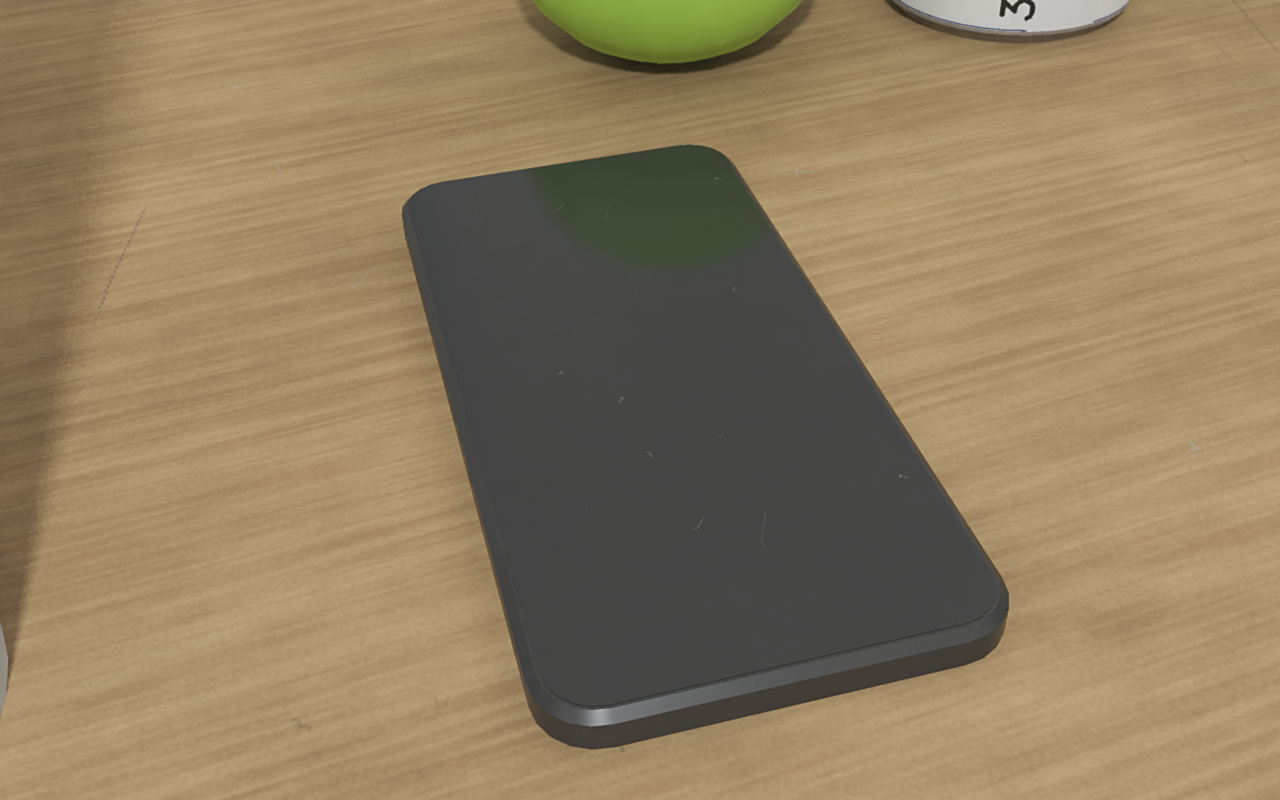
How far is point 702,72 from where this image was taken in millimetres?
356

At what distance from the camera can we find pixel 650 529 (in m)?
0.218

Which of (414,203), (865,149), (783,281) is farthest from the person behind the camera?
(865,149)

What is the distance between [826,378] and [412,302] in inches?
3.38

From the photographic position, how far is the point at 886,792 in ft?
0.622

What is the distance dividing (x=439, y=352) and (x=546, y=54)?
0.136 metres

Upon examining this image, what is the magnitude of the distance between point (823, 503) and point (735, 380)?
0.033 meters

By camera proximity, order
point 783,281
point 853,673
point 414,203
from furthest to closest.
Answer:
1. point 414,203
2. point 783,281
3. point 853,673

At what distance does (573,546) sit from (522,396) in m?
0.038

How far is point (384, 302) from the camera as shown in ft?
0.922

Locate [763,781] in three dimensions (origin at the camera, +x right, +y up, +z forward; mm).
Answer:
(17, -51, 191)

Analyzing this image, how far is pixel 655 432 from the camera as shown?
235 millimetres

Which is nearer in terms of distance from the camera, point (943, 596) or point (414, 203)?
point (943, 596)

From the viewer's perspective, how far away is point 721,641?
0.200m

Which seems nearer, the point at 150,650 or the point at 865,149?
the point at 150,650

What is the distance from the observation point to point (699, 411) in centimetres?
23.9

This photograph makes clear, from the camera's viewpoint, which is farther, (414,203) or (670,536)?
(414,203)

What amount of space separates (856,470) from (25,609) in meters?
0.131

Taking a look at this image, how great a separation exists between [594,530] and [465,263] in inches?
3.12

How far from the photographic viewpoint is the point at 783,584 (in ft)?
0.683

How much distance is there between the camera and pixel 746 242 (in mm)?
280

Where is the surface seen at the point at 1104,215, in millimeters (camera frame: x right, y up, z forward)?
(97, 39, 300)

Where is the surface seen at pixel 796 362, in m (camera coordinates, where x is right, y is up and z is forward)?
(0.027, 0.007, 0.249)
